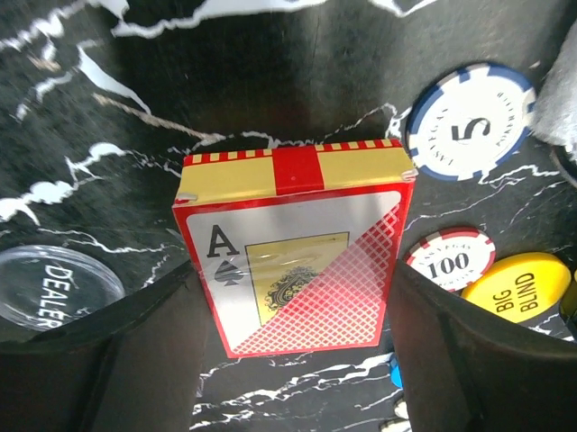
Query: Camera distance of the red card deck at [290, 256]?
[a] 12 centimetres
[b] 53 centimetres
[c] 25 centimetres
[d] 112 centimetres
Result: a
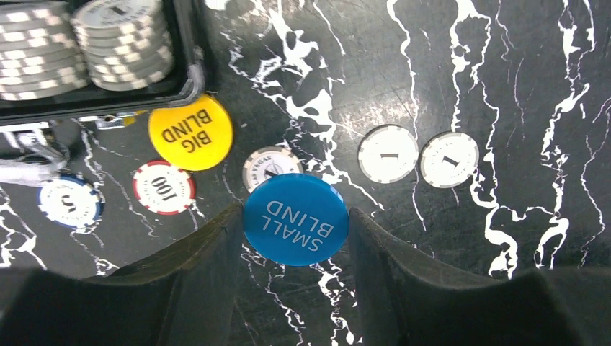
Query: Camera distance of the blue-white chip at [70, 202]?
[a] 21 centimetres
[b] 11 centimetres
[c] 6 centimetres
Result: a
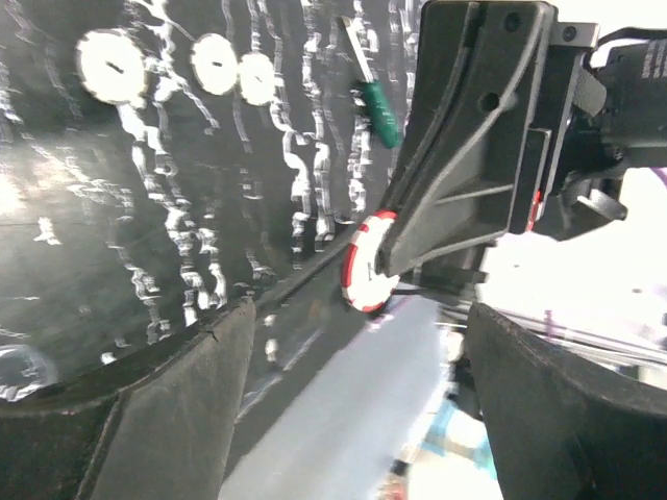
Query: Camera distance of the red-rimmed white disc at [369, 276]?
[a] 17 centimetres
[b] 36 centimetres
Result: a
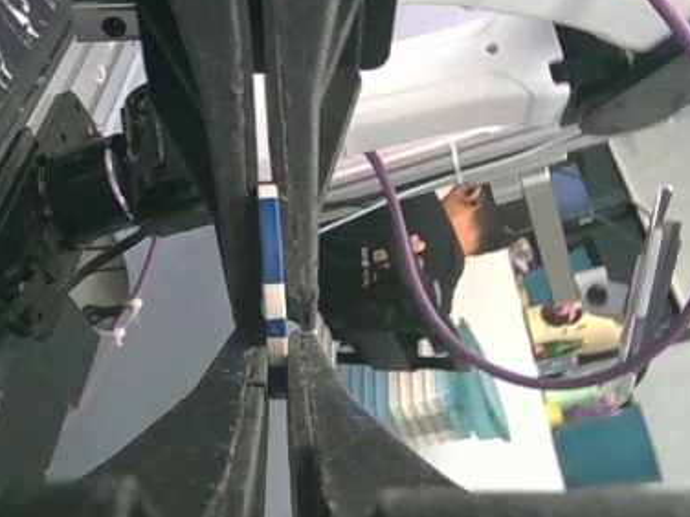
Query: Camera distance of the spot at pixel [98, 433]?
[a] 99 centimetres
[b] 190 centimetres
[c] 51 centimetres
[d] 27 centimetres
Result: c
